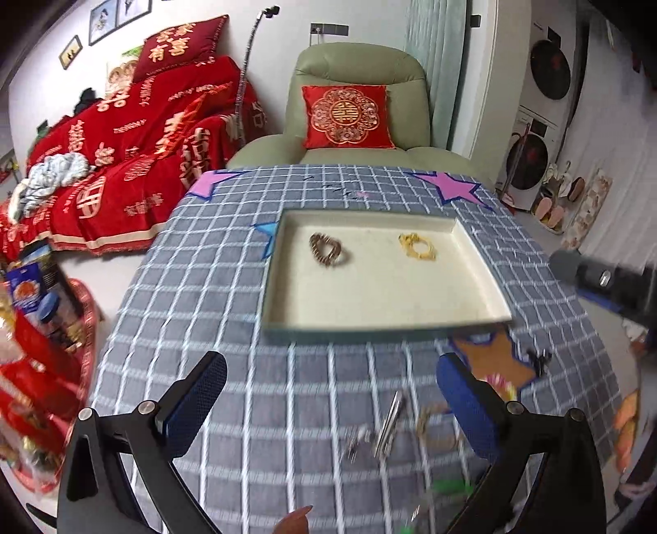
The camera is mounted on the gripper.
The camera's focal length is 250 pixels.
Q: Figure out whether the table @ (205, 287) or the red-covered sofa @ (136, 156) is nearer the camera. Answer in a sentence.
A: In the depth comparison of the red-covered sofa @ (136, 156) and the table @ (205, 287), the closer one is the table.
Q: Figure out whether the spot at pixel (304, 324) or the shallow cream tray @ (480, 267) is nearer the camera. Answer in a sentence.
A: In the depth comparison of the shallow cream tray @ (480, 267) and the spot at pixel (304, 324), the closer one is the spot at pixel (304, 324).
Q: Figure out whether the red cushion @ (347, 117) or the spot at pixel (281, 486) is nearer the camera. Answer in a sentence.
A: In the depth comparison of the spot at pixel (281, 486) and the red cushion @ (347, 117), the closer one is the spot at pixel (281, 486).
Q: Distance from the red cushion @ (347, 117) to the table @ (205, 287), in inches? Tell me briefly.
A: Straight-line distance, the table @ (205, 287) to the red cushion @ (347, 117): 40.5 inches.
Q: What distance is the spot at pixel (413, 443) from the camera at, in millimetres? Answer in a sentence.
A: The spot at pixel (413, 443) lies at roughly 184 millimetres from the camera.
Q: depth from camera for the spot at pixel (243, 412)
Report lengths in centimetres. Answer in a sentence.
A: From the viewpoint of this photo, the spot at pixel (243, 412) is 19.9 centimetres away.
